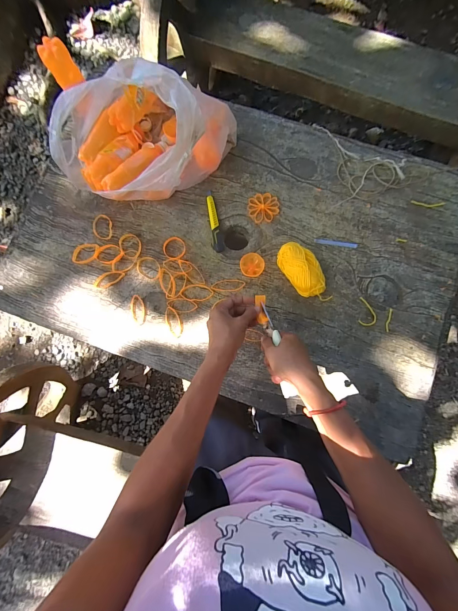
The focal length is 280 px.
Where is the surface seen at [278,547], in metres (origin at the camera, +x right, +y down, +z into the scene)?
(0.036, 0.177, 0.202)

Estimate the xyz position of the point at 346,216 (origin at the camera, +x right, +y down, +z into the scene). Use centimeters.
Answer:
(24.7, -18.7, 58.2)

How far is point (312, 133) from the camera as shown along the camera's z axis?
608 mm

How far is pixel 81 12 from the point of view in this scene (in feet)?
4.807

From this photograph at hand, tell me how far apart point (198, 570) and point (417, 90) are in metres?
1.257

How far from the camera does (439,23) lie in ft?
4.376

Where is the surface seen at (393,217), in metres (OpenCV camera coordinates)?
(0.344, -0.185, 0.578)

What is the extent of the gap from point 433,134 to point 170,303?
994 millimetres

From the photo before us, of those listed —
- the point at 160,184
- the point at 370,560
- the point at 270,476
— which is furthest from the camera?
the point at 160,184

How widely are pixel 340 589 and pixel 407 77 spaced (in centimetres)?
125.4

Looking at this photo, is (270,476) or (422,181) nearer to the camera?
(270,476)

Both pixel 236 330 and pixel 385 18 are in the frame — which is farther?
pixel 385 18

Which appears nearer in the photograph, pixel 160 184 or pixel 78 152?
pixel 160 184

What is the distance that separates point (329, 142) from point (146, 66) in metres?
0.387

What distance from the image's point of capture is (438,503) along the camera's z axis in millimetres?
1175

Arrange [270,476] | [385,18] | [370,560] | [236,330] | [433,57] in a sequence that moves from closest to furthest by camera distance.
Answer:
[370,560] < [270,476] < [236,330] < [433,57] < [385,18]

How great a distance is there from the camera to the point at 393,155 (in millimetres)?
589

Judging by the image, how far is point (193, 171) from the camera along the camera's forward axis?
586 millimetres

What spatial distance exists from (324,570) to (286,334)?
292 mm

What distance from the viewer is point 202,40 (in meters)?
0.896

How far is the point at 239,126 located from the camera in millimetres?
617

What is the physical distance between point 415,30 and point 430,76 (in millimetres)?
809

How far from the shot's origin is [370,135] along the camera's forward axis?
1288 millimetres
